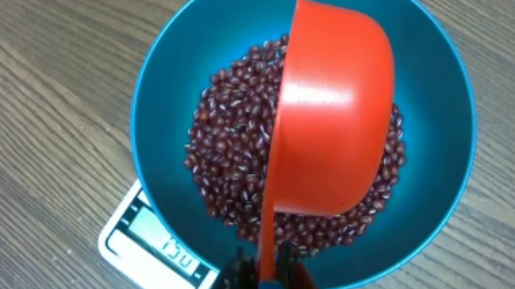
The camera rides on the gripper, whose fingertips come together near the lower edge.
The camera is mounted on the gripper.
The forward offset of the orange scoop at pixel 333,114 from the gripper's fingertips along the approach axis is 2.5 cm.
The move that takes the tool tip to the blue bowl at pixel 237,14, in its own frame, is 2.4 cm to the left, 2.2 cm up and 18.3 cm forward.
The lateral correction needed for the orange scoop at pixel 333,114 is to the right.
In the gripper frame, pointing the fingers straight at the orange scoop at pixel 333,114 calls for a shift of 1.3 cm to the right and 2.9 cm up.
